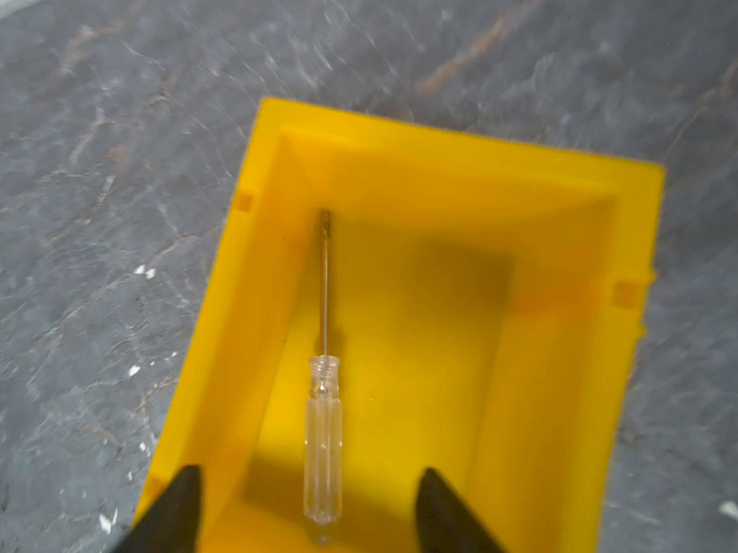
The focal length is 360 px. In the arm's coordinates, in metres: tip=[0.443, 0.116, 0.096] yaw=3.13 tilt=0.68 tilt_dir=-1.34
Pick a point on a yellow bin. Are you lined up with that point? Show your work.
Yellow bin: pixel (454, 400)
Spot straight below the gripper: (355, 424)
Gap right in the picture ≈ 0.046 m
Gap up in the picture ≈ 0.012 m
Picture right, in the arm's axes = (cos(yaw), sin(yaw)) = (cos(3.13), sin(3.13)) = (-1.000, 0.012)
Picture up, in the arm's axes = (-sin(yaw), cos(yaw)) = (-0.012, -1.000)
Move = gap right × picture right + gap up × picture up = 0.046 × (-1.000, 0.012) + 0.012 × (-0.012, -1.000) = (-0.046, -0.011) m
Target = tip + move = (0.443, 0.116) + (-0.046, -0.011) = (0.397, 0.105) m
Length of the move = √((-0.046)² + (-0.011)²) = 0.047 m
Lined up (within 0.02 m)? 0.047 ≥ 0.02, so no
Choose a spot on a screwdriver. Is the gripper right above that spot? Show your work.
Screwdriver: pixel (322, 465)
Spot straight below the gripper: (355, 424)
Gap right in the picture ≈ -0.015 m
Gap up in the picture ≈ -0.016 m
Picture right, in the arm's axes = (cos(yaw), sin(yaw)) = (cos(3.13), sin(3.13)) = (-1.000, 0.012)
Picture up, in the arm's axes = (-sin(yaw), cos(yaw)) = (-0.012, -1.000)
Move = gap right × picture right + gap up × picture up = -0.015 × (-1.000, 0.012) + (-0.016) × (-0.012, -1.000) = (0.015, 0.016) m
Target = tip + move = (0.443, 0.116) + (0.015, 0.016) = (0.458, 0.132) m
Length of the move = √(0.015² + 0.016²) = 0.022 m
Lined up (within 0.02 m)? 0.022 ≥ 0.02, so no
